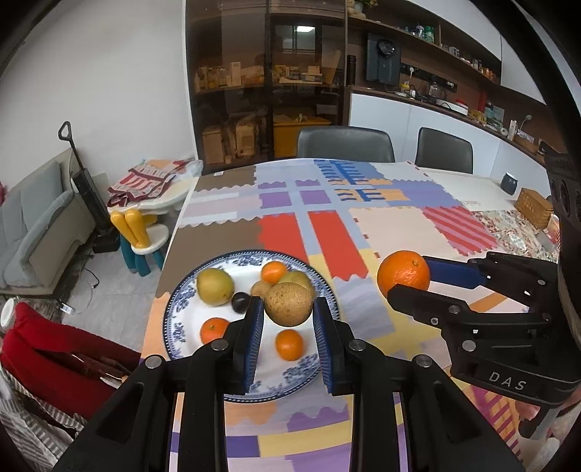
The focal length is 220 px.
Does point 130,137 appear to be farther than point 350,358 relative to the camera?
Yes

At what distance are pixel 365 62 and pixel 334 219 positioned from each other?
1.411 m

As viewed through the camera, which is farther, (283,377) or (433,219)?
(433,219)

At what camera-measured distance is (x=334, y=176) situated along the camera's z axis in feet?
1.867

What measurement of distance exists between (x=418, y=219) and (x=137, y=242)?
1281 millimetres

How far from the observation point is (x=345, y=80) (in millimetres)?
943

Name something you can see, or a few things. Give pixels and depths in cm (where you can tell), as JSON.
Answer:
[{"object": "yellow pear", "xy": [214, 286], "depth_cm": 24.8}, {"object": "wicker basket", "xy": [534, 208]}, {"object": "kiwi", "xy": [260, 288]}, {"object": "dark mug", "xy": [509, 183]}, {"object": "brown speckled pear", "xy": [289, 304], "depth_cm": 11.5}, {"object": "blue-and-white plate", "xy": [182, 309], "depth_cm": 25.7}]

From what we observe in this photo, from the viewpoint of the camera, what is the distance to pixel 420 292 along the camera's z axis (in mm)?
115

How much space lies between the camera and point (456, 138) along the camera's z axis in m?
0.756

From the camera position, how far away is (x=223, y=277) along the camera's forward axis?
0.257 meters

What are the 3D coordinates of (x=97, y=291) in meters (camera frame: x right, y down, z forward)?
(-1.308, 0.302, 1.098)

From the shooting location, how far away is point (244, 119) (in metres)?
1.153

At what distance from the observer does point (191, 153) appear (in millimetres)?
1363

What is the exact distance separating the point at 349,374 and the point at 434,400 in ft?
0.108

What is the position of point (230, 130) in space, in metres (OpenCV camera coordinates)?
(-0.337, -0.679, 1.141)

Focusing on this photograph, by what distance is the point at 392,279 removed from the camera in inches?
5.33

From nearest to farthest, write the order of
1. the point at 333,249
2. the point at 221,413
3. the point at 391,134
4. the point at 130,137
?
1. the point at 221,413
2. the point at 333,249
3. the point at 391,134
4. the point at 130,137

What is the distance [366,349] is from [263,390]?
159 millimetres
